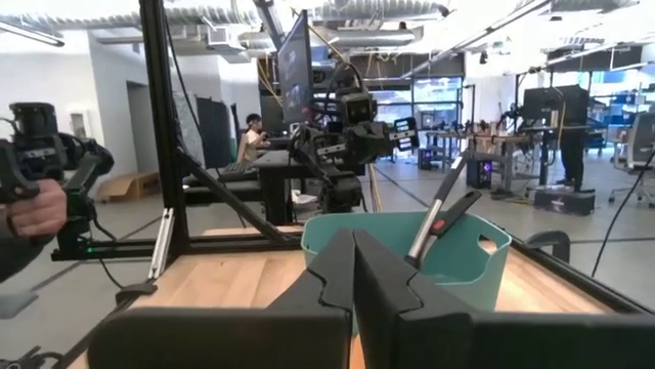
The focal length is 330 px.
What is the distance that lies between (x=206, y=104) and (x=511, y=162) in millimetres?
4271

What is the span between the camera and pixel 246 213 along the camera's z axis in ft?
2.424

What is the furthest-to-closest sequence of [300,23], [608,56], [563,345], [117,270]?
[608,56], [300,23], [117,270], [563,345]

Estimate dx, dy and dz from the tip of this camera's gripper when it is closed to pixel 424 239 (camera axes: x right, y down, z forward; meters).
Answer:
(0.146, 0.065, 0.412)

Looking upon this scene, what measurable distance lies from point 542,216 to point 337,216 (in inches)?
139.13

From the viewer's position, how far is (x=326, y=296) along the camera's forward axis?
6.3 cm

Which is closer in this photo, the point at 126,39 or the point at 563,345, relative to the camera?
the point at 563,345

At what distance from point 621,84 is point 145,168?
700.7 cm

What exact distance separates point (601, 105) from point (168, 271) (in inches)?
230.28

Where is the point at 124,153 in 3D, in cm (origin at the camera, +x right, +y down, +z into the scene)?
(-273.5, -45.0, 451.0)

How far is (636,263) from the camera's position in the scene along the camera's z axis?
2.234 m

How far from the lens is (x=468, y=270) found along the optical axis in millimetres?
514

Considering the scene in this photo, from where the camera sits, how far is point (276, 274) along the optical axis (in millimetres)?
622

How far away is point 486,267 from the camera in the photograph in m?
0.401

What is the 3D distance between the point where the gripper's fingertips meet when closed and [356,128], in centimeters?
44.7

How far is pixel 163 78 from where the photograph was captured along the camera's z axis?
0.662 m

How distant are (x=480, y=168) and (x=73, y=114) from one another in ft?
17.389

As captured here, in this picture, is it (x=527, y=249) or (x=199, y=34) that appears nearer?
(x=527, y=249)

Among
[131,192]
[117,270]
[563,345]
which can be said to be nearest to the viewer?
[563,345]

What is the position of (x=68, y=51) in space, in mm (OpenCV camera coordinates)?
(-3078, -1612, 3949)

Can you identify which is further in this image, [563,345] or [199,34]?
[199,34]

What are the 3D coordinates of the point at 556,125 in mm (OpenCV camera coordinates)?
(2467, -644, 3502)

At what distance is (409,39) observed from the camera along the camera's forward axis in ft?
16.162

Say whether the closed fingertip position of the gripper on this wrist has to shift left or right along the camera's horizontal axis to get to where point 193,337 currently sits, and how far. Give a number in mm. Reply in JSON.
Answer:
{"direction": "left", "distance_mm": 24}

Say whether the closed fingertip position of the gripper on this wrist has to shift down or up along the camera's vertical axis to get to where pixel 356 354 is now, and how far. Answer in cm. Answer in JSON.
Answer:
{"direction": "down", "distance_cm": 18.3}

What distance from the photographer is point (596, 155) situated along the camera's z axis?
4.881 meters

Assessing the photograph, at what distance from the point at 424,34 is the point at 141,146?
14.920 feet
